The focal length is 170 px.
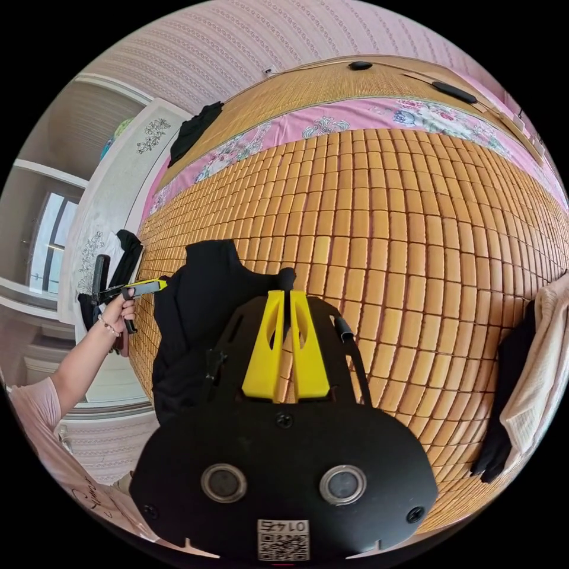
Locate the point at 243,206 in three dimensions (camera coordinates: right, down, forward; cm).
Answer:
(-7.9, -15.5, 28.0)

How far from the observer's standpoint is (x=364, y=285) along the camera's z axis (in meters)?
0.169

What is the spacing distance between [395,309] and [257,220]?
0.234 metres

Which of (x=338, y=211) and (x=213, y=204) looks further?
(x=213, y=204)

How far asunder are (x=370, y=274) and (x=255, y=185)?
0.262 metres

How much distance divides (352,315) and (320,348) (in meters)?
0.111

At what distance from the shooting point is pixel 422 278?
139mm

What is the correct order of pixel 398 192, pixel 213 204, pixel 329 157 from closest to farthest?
pixel 398 192, pixel 329 157, pixel 213 204

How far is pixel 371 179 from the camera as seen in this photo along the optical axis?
0.176m

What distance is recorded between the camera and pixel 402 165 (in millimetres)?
156

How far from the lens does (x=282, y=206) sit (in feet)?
0.776

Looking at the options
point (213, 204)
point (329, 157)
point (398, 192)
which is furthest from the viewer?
point (213, 204)

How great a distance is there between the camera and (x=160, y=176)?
75.6 cm

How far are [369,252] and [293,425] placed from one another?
179 mm

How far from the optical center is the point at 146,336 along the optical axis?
43.5 cm

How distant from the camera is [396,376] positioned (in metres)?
0.137

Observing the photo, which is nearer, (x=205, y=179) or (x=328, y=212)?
(x=328, y=212)

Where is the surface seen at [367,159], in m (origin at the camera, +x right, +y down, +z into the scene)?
(0.120, -0.193, 0.181)

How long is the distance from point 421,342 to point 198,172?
2.344 ft

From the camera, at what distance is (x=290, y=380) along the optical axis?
19.9cm

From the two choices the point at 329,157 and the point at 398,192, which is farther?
the point at 329,157

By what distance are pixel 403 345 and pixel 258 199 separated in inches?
11.86

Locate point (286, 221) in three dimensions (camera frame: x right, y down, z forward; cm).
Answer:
(0.1, -10.0, 22.8)
